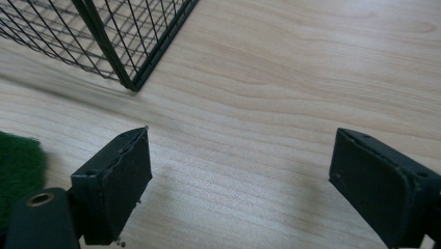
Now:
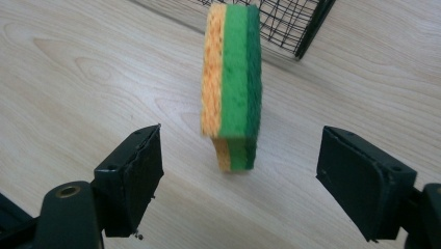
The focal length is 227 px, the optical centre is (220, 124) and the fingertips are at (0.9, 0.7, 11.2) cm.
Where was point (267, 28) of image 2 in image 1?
[91, 56]
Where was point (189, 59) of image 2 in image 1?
out of view
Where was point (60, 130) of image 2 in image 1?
out of view
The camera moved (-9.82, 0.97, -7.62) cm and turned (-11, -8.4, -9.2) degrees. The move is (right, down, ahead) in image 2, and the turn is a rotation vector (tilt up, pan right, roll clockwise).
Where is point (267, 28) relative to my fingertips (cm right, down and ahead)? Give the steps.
Same point in image 1: (91, 56)
Lens distortion: small
With the camera's turn undone = (91, 56) rotated by (11, 8.4, 9.2) degrees = (139, -6)
Shift in x = 139 − 267 = -128 px
Pixels from centre = 139 − 220 = -81 px
Depth = (focal length × move right − pixels from centre × move ahead) / shift = (227 × (-9.82) − (-81) × (-7.62)) / (-128) = (-2229.14 − 617.22) / (-128) = -2846.36 / (-128) = 22.2 cm
Right of the camera = (x − centre x) × depth / focal length = (267 − 220) × 22.2 / 227 = 4.6 cm
Down from the camera = (y − centre y) × depth / focal length = (28 − 124) × 22.2 / 227 = -9.4 cm
Offset = (right, down, depth) − fingertips = (4.6, -9.4, 22.2) − (0.9, 0.7, 11.2) = (3.7, -10.1, 11.0) cm
Between the fingers? no
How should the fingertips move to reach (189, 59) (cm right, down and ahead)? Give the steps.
Same point in image 1: out of view, so can't triangulate
Depth ≈ 21.8 cm
Right of the camera = (x − centre x) × depth / focal length = (189 − 220) × 21.8 / 227 = -3.0 cm
Down from the camera = (y − centre y) × depth / focal length = (59 − 124) × 21.8 / 227 = -6.2 cm
Offset = (right, down, depth) − fingertips = (-3.0, -6.2, 21.8) − (0.9, 0.7, 11.2) = (-3.9, -6.9, 10.6) cm
Between the fingers? no
